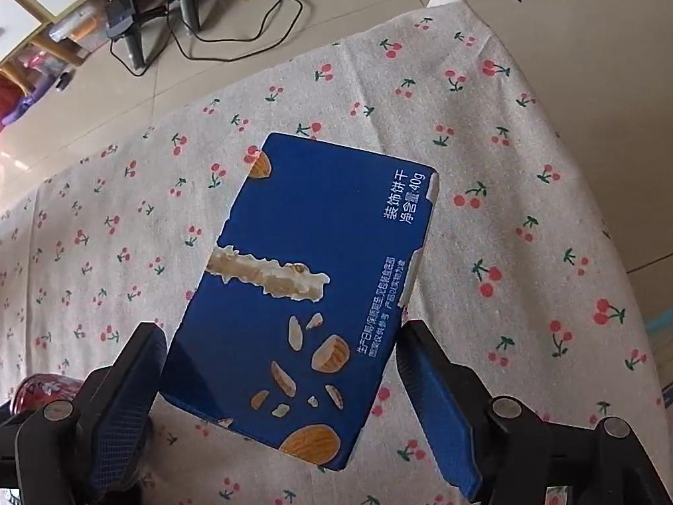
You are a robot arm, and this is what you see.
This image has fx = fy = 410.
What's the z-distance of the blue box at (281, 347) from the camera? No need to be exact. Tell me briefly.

Looks like 4 inches.

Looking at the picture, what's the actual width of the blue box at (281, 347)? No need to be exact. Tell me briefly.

2 inches, roughly.

